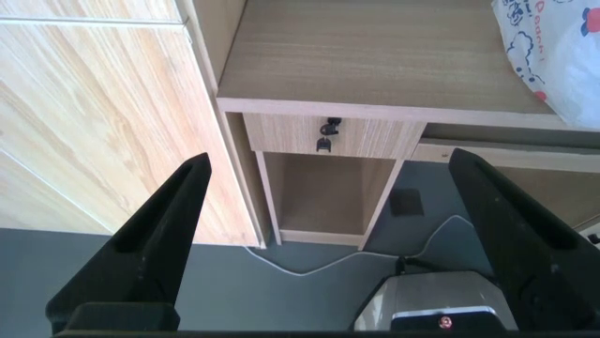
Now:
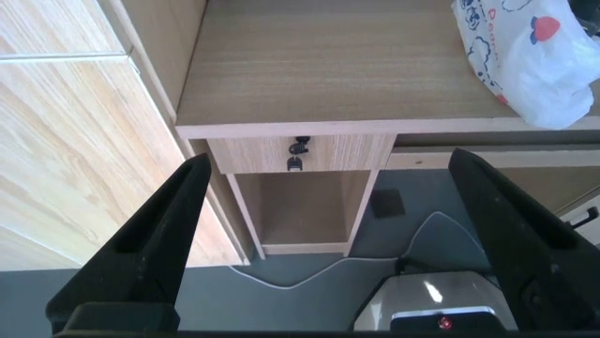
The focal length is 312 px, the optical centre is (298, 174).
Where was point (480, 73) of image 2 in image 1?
[519, 69]
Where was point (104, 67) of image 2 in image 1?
[161, 34]
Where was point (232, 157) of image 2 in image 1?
[265, 134]
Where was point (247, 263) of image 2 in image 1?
[263, 246]
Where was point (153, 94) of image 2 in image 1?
[200, 64]
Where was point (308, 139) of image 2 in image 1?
[340, 121]
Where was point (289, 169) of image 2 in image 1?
[317, 150]
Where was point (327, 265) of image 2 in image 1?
[341, 256]
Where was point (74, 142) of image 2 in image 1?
[122, 106]
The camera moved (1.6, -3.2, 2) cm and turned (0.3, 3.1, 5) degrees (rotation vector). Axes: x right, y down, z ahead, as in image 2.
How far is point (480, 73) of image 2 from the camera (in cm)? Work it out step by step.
Match in image 1: (519, 69)
Lens distortion: small
With the camera's turn undone = (519, 69) rotated by (-0.3, -3.1, -5) degrees = (485, 57)
Parallax in y = 57 - 73 = -16 px
Pixels from centre = 57 - 174 = -117 px
Depth = (focal length * move down - pixels from centre * move ahead) / parallax = (312 * (-3.2) - (-117) * 2) / (-16) = (-998.4 - (-234)) / (-16) = -764.4 / (-16) = 47.8 cm
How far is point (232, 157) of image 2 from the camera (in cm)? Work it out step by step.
Match in image 1: (265, 134)
Lens distortion: small
With the camera's turn undone = (265, 134) rotated by (-0.3, -3.1, -5) degrees = (245, 139)
Parallax in y = 139 - 157 = -18 px
Pixels from centre = 139 - 174 = -35 px
Depth = (focal length * move down - pixels from centre * move ahead) / parallax = (312 * (-3.2) - (-35) * 2) / (-18) = (-998.4 - (-70)) / (-18) = -928.4 / (-18) = 51.6 cm
